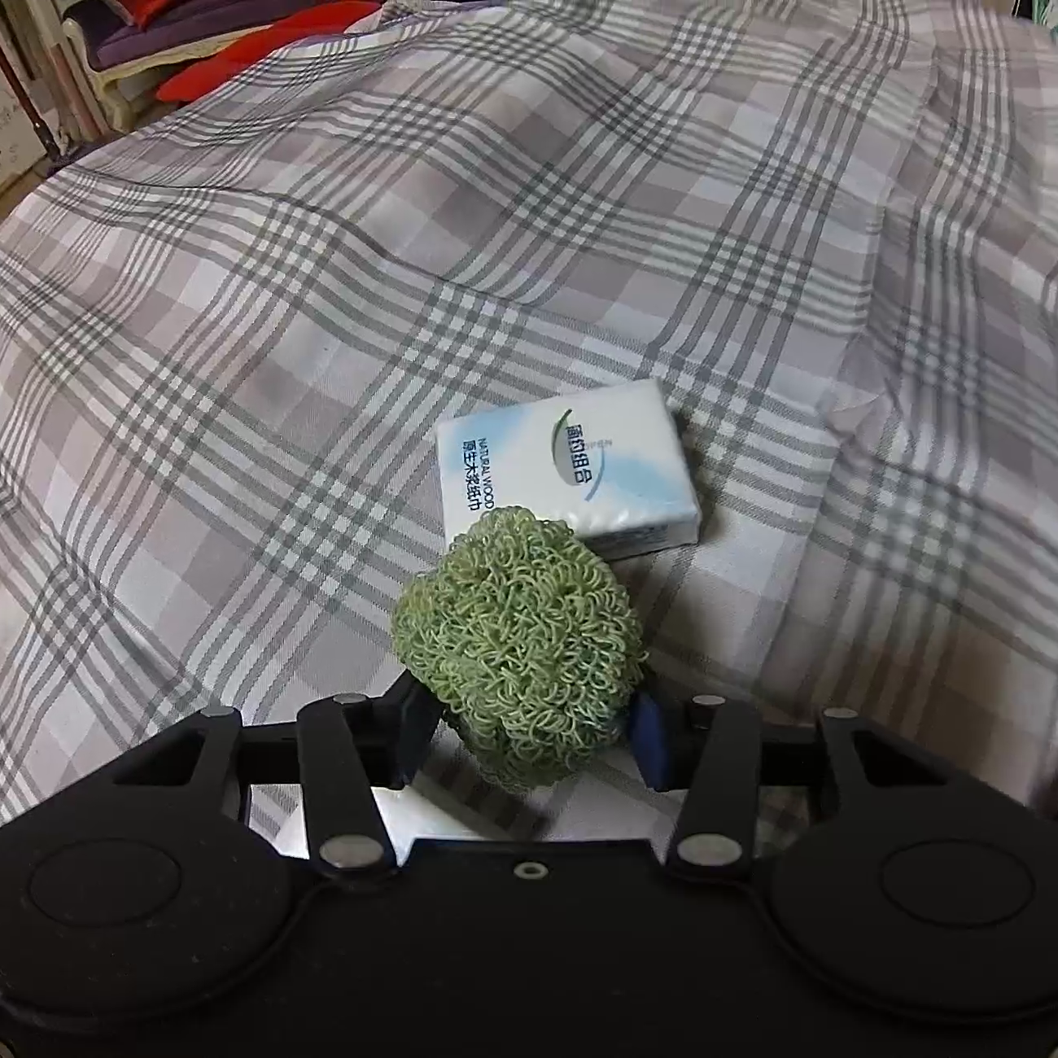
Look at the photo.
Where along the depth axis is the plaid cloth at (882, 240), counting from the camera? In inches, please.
Estimated at 9.7 inches.
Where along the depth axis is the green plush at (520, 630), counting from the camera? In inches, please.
Estimated at 4.9 inches.
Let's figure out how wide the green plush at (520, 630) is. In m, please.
Approximately 0.045 meters.
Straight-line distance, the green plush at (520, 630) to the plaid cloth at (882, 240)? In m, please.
It's about 0.276 meters.
